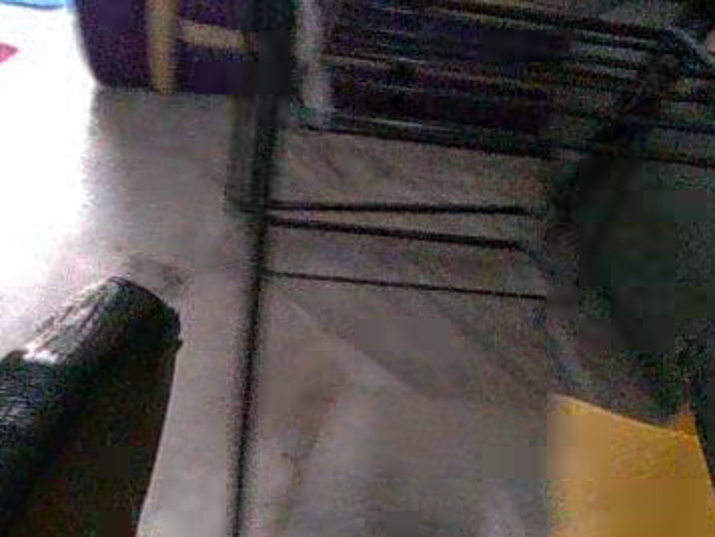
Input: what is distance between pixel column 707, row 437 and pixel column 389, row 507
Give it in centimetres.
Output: ~91.4 cm
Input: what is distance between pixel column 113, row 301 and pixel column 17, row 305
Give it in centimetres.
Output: ~114.0 cm
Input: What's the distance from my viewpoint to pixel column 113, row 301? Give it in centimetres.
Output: ~9.2 cm
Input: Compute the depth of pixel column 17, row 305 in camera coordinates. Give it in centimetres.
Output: ~113.8 cm
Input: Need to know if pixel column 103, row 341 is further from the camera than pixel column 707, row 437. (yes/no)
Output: no
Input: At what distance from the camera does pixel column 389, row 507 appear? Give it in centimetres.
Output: ~97.4 cm
